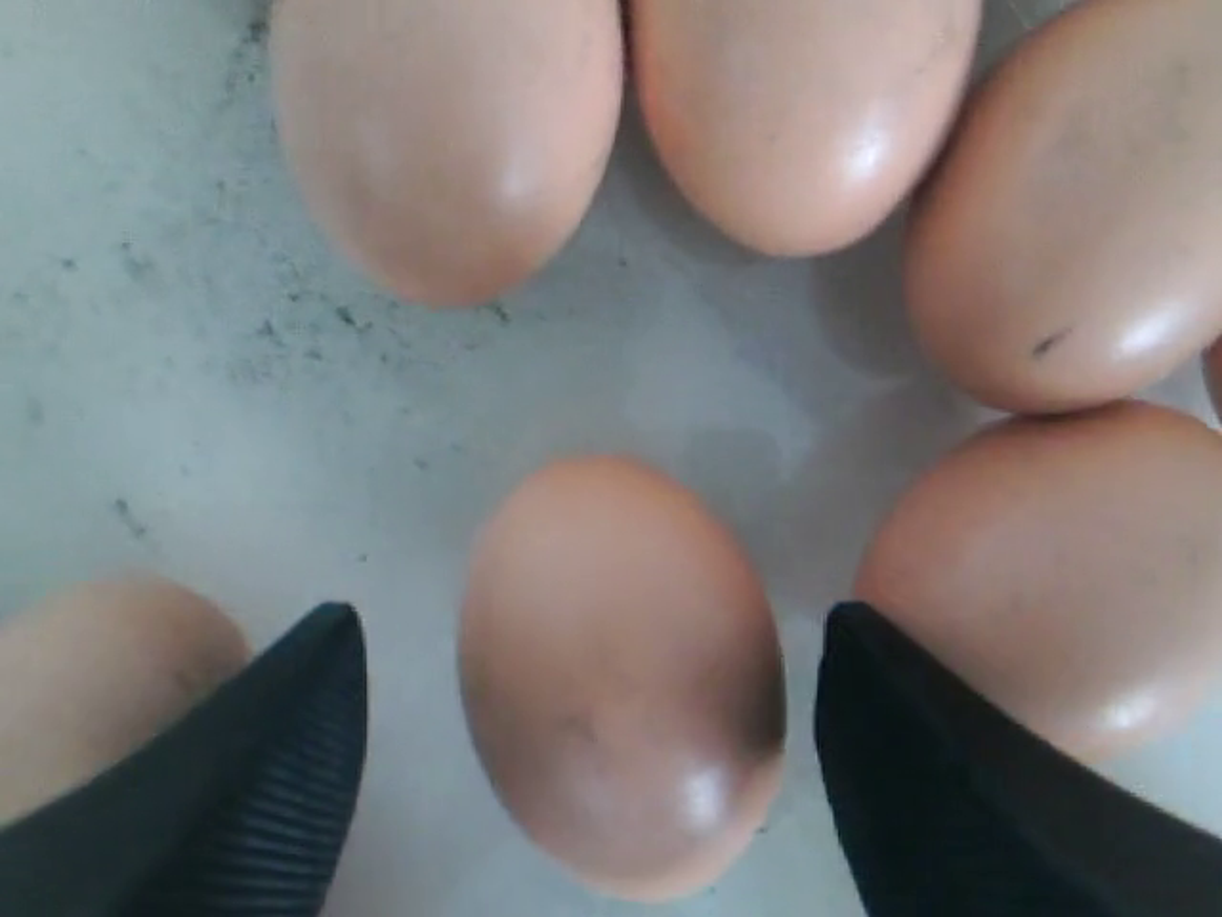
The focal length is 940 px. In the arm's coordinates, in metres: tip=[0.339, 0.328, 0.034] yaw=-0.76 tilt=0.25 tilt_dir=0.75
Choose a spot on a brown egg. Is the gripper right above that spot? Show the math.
Brown egg: at (621, 650)
Going straight down, the gripper lands at: (603, 669)
Gap right in the picture: about 0.002 m
Gap up in the picture: about 0.006 m
Picture right, in the arm's axes = (cos(yaw), sin(yaw)) = (cos(-0.76), sin(-0.76)) = (0.725, -0.689)
Picture up, in the arm's axes = (-sin(yaw), cos(yaw)) = (0.689, 0.725)
Move = gap right * picture right + gap up * picture up = 0.002 * (0.725, -0.689) + 0.006 * (0.689, 0.725) = (0.006, 0.003) m
New position = tip + move = (0.339, 0.328) + (0.006, 0.003) = (0.345, 0.331) m
Length of the move = sqrt(0.006^2 + 0.003^2) = 0.007 m
Lined up (within 0.02 m)? 0.007 < 0.02, so yes
